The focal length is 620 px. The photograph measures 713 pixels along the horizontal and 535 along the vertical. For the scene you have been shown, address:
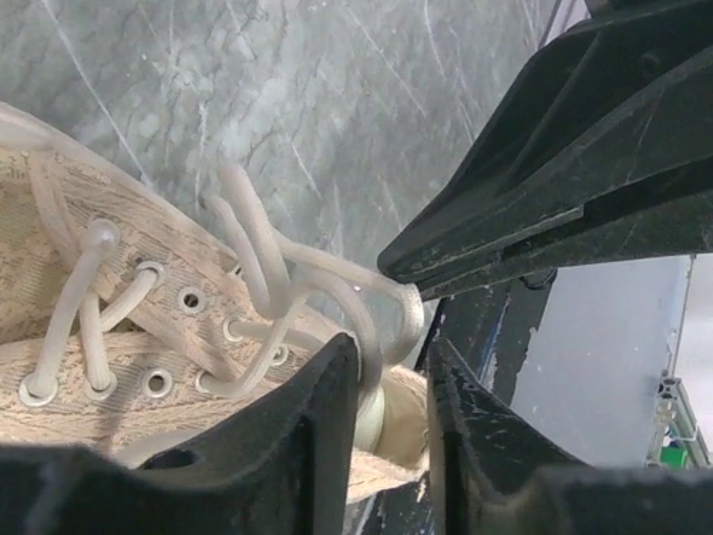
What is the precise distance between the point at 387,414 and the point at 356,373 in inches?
5.21

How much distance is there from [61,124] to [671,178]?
19.4 centimetres

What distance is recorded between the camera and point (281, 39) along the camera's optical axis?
0.954ft

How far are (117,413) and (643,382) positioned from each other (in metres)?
0.701

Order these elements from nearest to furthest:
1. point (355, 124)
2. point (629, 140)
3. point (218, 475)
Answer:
point (218, 475)
point (629, 140)
point (355, 124)

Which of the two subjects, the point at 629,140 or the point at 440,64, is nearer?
the point at 629,140

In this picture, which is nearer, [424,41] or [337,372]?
[337,372]

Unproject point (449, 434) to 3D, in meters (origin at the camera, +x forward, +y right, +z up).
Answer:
(0.089, 0.014, -0.025)

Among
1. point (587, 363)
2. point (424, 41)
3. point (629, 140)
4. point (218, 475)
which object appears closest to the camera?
point (218, 475)

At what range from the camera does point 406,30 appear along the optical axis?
36.2 cm

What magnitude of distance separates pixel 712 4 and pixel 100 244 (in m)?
0.157

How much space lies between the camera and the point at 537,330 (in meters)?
0.491

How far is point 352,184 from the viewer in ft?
1.076

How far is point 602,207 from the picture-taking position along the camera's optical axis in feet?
0.422

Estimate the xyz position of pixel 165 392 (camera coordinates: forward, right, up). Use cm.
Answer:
(18.8, -5.6, -3.7)

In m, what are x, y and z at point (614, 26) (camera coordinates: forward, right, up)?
(0.138, 0.060, 0.056)

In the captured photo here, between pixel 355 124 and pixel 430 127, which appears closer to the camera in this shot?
pixel 355 124

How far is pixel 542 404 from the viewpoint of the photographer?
500mm

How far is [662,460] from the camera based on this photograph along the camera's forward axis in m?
0.784

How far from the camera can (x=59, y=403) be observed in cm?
16.9

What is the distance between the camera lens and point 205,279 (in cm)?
19.8

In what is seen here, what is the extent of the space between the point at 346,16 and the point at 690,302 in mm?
1408

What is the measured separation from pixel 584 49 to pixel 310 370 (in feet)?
0.344
